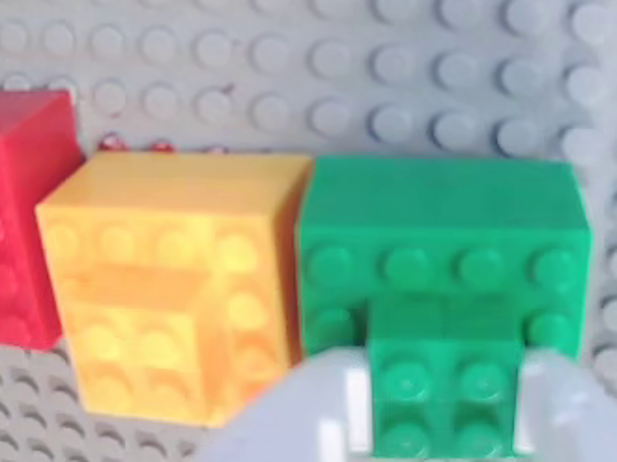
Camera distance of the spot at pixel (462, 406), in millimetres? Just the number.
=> 113
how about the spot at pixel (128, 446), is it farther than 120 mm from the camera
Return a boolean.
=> True
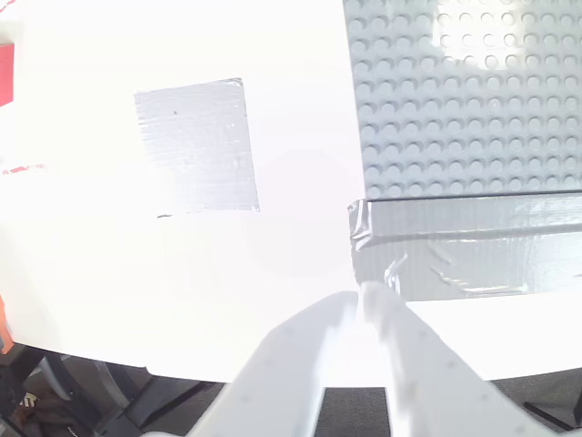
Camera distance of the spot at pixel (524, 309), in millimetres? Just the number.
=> 206
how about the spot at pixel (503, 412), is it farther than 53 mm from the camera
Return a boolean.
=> True
